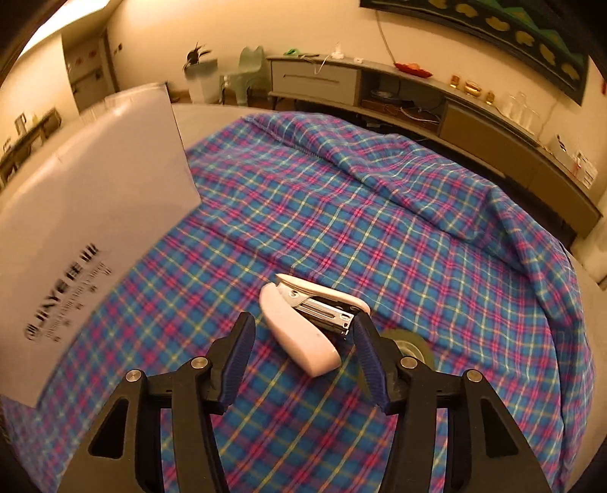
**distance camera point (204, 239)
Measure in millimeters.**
Around 176 mm

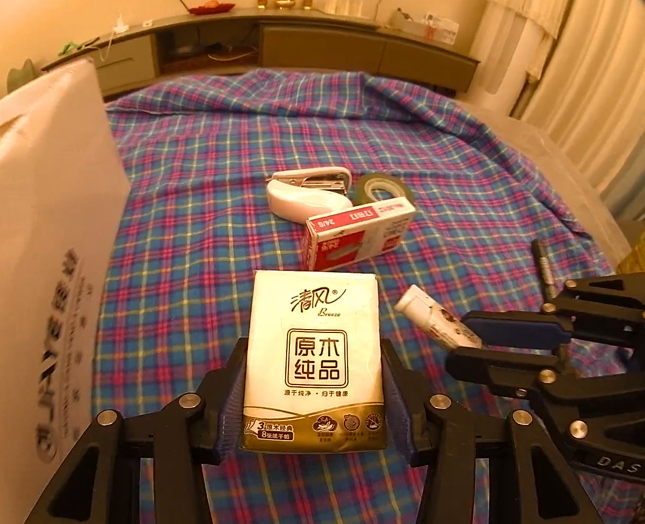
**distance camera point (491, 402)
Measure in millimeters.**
Around 142 mm

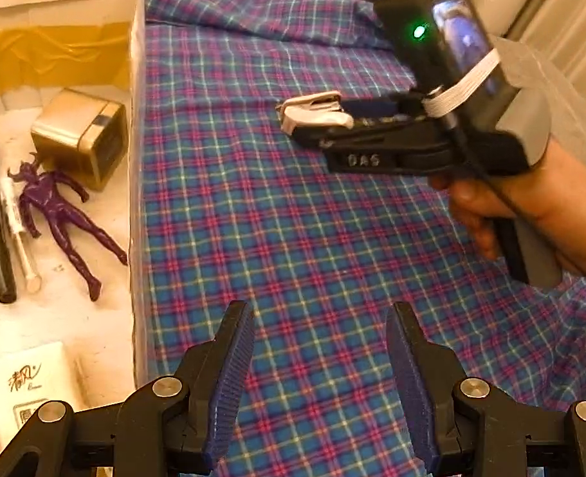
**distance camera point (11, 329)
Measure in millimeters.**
Around 186 mm

